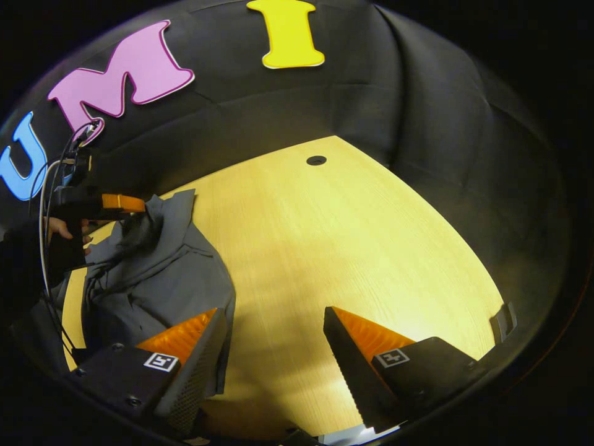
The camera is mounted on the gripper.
[INFO] distance camera to the point at (143,117): 30.5 cm
[INFO] distance camera to the pale wooden table at (344,248): 31.0 cm
[INFO] distance camera to the point at (157,214): 47.3 cm
[INFO] distance camera to the grey garment at (159,279): 31.7 cm
[INFO] distance camera to the point at (134,179): 44.0 cm
[INFO] distance camera to the point at (172,214): 43.9 cm
[INFO] distance camera to the point at (151,202): 52.4 cm
[INFO] distance from the grey garment at (159,279) to the pale wooden table at (344,248): 36.3 cm
